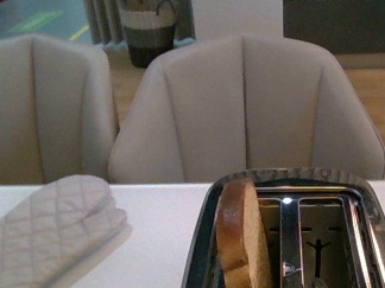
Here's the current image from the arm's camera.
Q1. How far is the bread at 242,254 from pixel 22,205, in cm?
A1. approximately 49.9 cm

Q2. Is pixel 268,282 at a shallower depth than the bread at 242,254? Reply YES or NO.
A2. NO

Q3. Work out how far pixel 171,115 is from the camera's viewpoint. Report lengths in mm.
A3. approximately 901 mm

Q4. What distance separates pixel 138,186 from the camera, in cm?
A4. approximately 80.3 cm

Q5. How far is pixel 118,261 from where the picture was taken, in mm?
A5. approximately 633 mm

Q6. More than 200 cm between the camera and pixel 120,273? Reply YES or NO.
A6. NO

